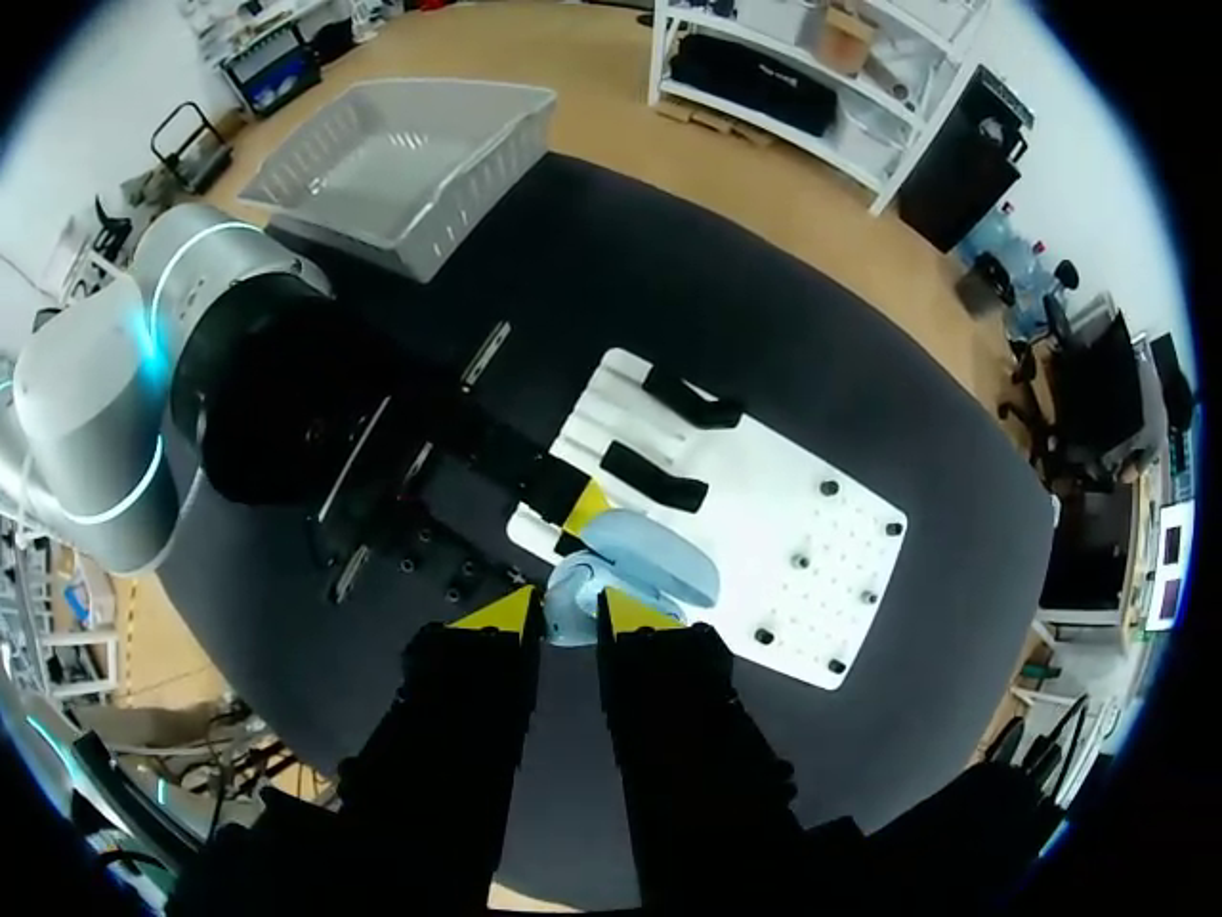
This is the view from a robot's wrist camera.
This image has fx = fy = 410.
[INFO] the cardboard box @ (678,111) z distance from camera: 133.0 cm
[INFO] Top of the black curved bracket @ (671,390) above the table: 4.0 cm
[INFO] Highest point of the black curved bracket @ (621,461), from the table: 4.2 cm
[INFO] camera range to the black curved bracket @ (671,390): 26.5 cm
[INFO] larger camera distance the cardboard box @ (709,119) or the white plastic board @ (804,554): The cardboard box
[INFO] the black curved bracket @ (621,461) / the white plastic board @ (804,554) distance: 15.8 cm
